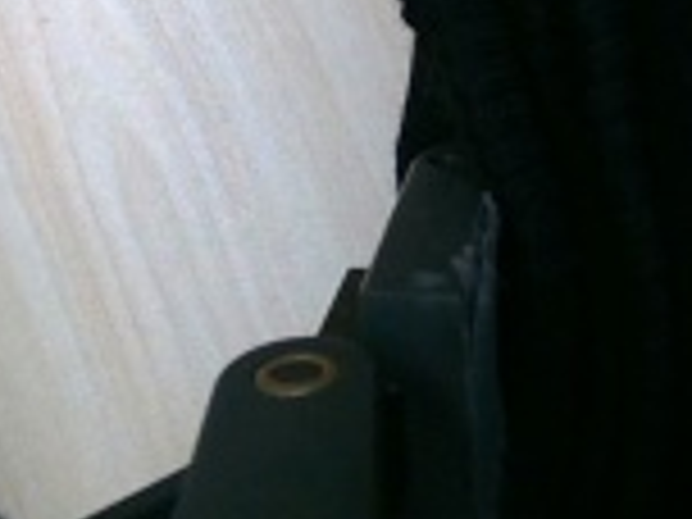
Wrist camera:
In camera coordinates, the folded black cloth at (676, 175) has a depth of 3.2 inches.
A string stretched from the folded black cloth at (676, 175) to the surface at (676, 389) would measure 0.8 inches.
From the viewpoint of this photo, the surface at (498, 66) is 3.5 inches away.
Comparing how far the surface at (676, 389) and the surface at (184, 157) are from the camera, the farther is the surface at (184, 157).
